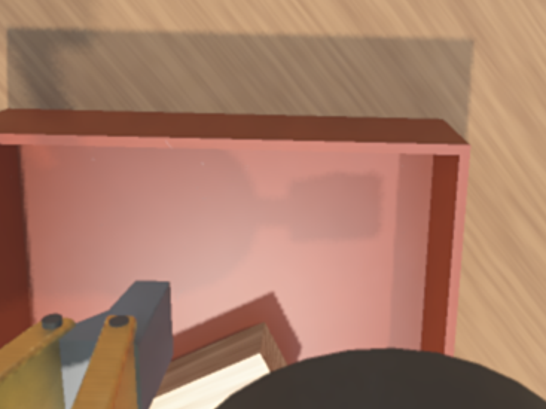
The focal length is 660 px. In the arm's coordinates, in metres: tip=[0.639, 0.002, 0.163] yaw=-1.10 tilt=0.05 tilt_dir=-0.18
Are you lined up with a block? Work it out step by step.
Block: pixel (203, 388)
Going straight down, the gripper lands at: (340, 174)
Offset right in the image: about -0.064 m
Offset up in the image: about -0.097 m
Image right, in the arm's axes = (cos(yaw), sin(yaw)) = (cos(-1.10), sin(-1.10)) = (0.454, -0.891)
Image up, in the arm's axes = (-sin(yaw), cos(yaw)) = (0.891, 0.454)
Move = offset right * image right + offset up * image up = -0.064 * (0.454, -0.891) + (-0.097) * (0.891, 0.454) = (-0.115, 0.013) m
New position = tip + move = (0.639, 0.002) + (-0.115, 0.013) = (0.524, 0.015) m
Length of the move = sqrt((-0.115)^2 + 0.013^2) = 0.116 m
Lined up (within 0.02 m)? 0.116 >= 0.02, so no
